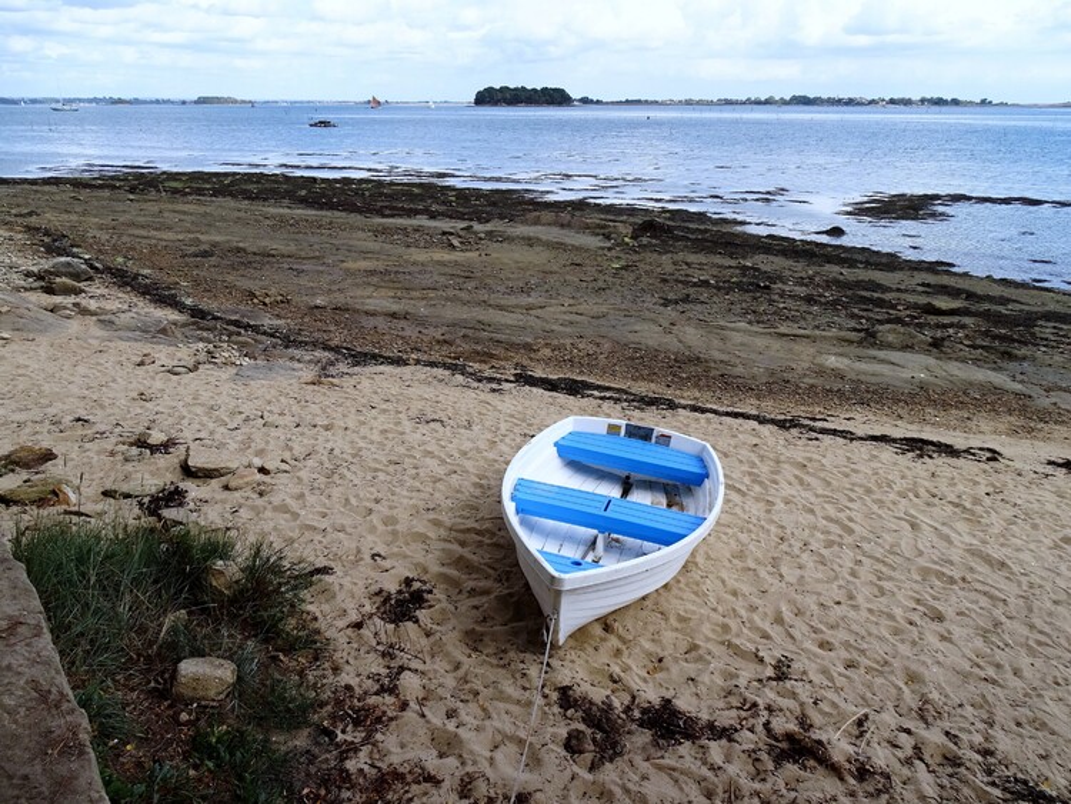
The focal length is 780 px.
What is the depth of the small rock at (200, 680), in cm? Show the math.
Edges: (173, 680), (236, 680)
Physical size ~ 31.8 cm
Size in pixels = 236 - 173 = 63 px
Distance from the camera = focal length * physical size / size in pixels = 780 * 31.8 / 63 = 393.7 cm
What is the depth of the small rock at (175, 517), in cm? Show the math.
Edges: (161, 517), (193, 515)
Physical size ~ 23.7 cm
Size in pixels = sqrt((193 - 161)**2 + (517 - 515)**2) = 32 px
Distance from the camera = focal length * physical size / size in pixels = 780 * 23.7 / 32 = 577.7 cm
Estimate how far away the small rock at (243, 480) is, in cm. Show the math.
Edges: (223, 485), (258, 471)
Physical size ~ 32.1 cm
Size in pixels = sqrt((258 - 223)**2 + (485 - 471)**2) = 38 px
Distance from the camera = focal length * physical size / size in pixels = 780 * 32.1 / 38 = 658.9 cm
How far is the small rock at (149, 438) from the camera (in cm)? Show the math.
Edges: (136, 436), (167, 441)
Physical size ~ 28.8 cm
Size in pixels = sqrt((167 - 136)**2 + (441 - 436)**2) = 31 px
Distance from the camera = focal length * physical size / size in pixels = 780 * 28.8 / 31 = 724.6 cm
